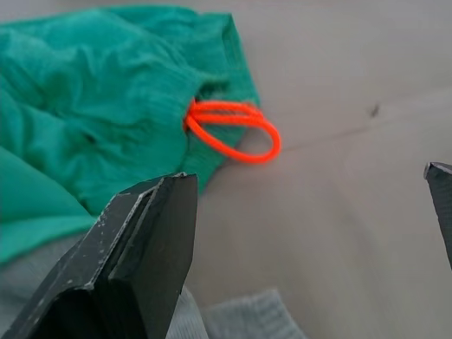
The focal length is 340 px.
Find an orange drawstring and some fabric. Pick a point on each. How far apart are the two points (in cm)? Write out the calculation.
Orange drawstring: pixel (229, 113), depth ≈ 21.5 cm
Fabric: pixel (100, 84), depth ≈ 20.7 cm
Offset across the image ≈ 8.0 cm
Depth offset = 21.5 - 20.7 = 0.8 cm
Distance = √(offset across the image² + depth offset²) = √(8.0² + 0.8²) = 8.0 cm
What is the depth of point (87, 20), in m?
0.230
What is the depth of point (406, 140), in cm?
23.4
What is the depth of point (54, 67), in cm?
20.5
